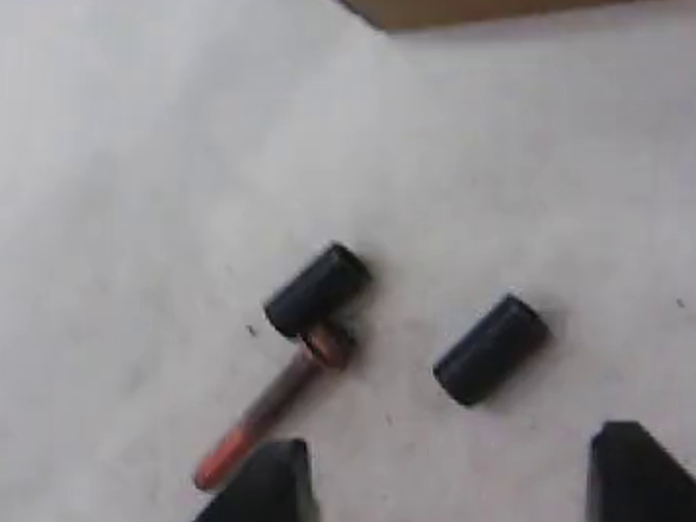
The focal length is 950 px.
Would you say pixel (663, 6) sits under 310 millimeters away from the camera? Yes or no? Yes.
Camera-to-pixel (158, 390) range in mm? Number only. 295
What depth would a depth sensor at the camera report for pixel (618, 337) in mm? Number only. 235
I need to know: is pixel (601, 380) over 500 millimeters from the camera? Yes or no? No.
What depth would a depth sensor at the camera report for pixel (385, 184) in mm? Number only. 273
